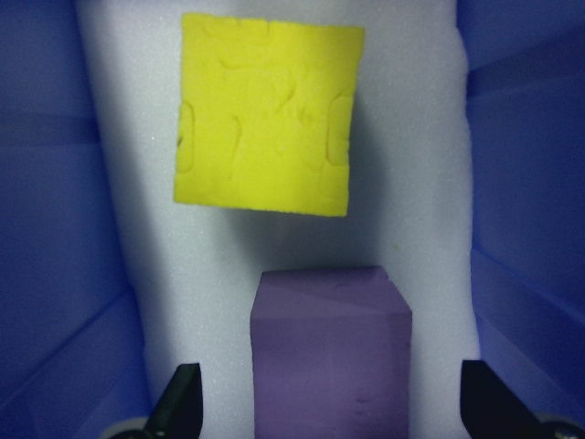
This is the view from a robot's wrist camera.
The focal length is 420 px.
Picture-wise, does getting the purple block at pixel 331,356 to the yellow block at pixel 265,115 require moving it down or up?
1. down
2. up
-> 2
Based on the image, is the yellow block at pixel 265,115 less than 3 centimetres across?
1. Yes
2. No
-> 2
